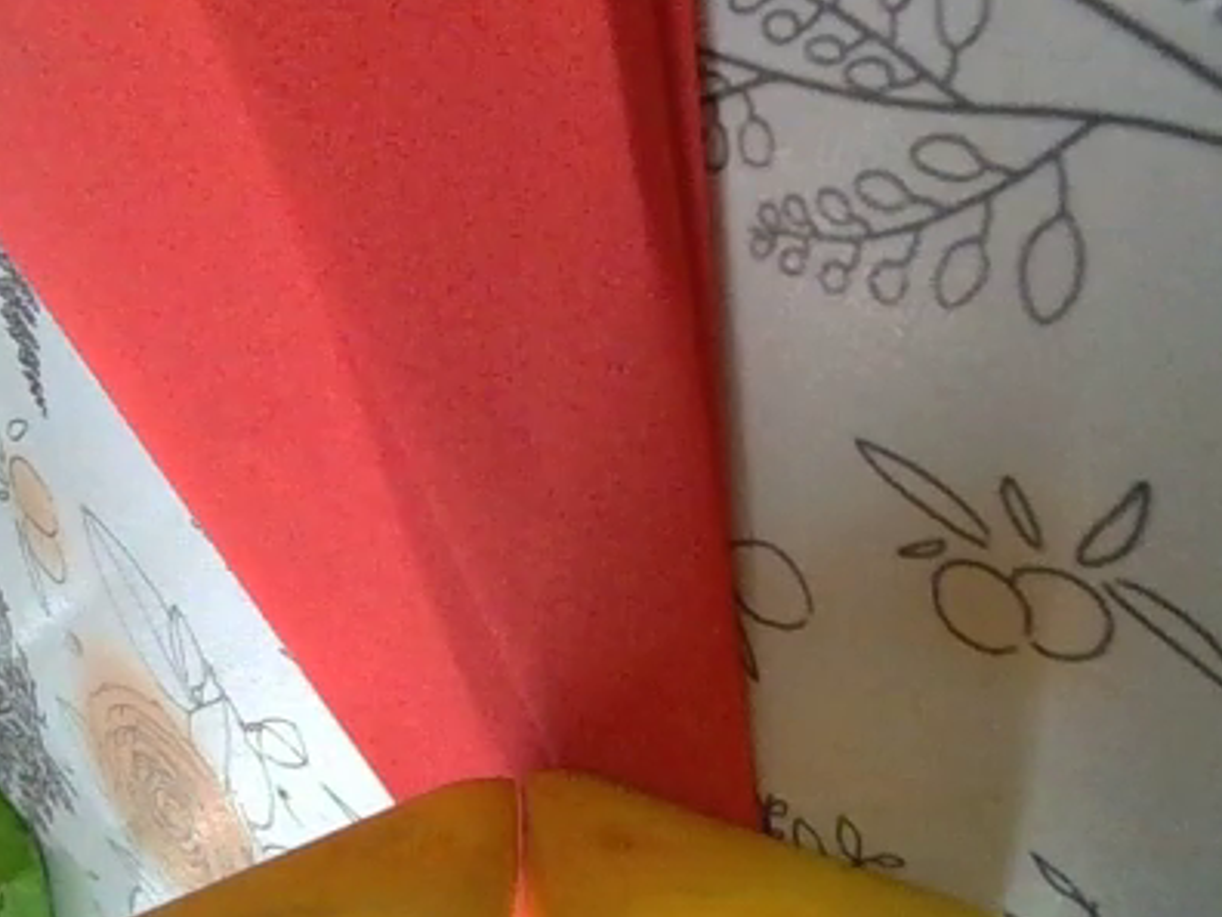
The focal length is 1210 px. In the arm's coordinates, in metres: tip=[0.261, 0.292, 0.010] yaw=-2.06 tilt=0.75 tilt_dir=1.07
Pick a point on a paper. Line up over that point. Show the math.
Paper: at (356, 97)
Spot straight below the gripper: (542, 824)
Offset right in the picture ≈ -0.010 m
Offset up in the picture ≈ 0.056 m
Picture right, in the arm's axes = (cos(yaw), sin(yaw)) = (cos(-2.06), sin(-2.06)) = (-0.470, -0.883)
Picture up, in the arm's axes = (-sin(yaw), cos(yaw)) = (0.883, -0.470)
Move = offset right × picture right + offset up × picture up = -0.010 × (-0.470, -0.883) + 0.056 × (0.883, -0.470) = (0.054, -0.017) m
Goal = tip + move = (0.261, 0.292) + (0.054, -0.017) = (0.315, 0.275) m
Distance to move = √(0.054² + (-0.017)²) = 0.057 m
Lined up before the move (within 0.02 m)? 0.057 ≥ 0.02, so no
